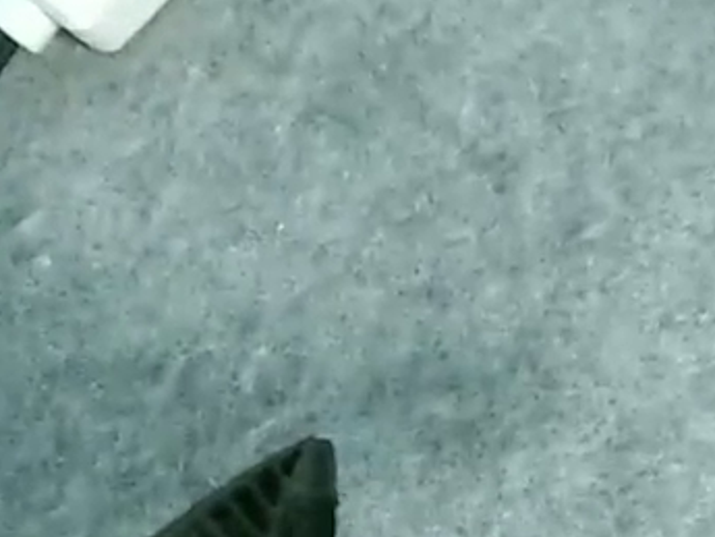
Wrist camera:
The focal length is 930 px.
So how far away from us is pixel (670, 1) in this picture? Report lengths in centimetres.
Approximately 17 centimetres

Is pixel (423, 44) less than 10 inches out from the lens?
Yes

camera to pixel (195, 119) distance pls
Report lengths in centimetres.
Approximately 18 centimetres

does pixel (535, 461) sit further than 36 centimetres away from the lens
No

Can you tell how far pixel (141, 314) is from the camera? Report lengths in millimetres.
Approximately 175 millimetres

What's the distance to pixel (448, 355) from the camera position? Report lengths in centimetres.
Approximately 17 centimetres

